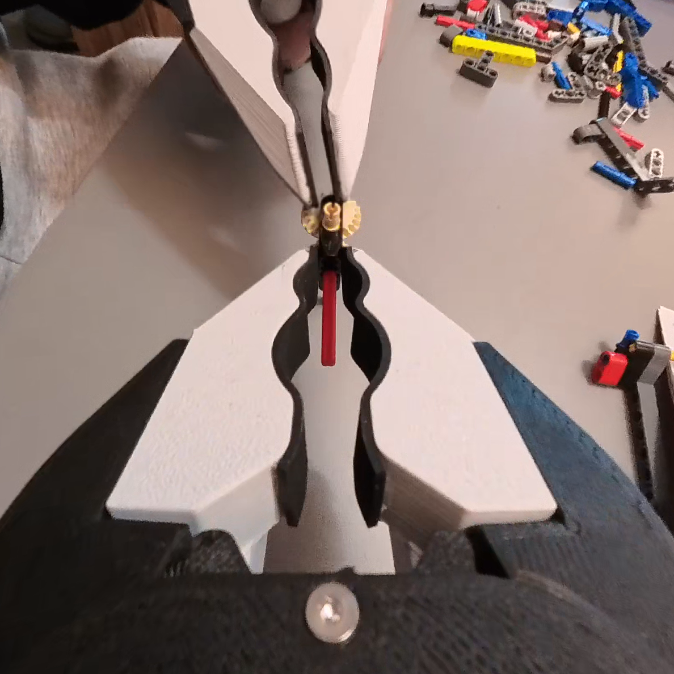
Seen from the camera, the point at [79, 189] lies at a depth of 210 millimeters.
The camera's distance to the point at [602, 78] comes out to 282 millimeters.
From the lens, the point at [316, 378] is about 195 millimeters away.
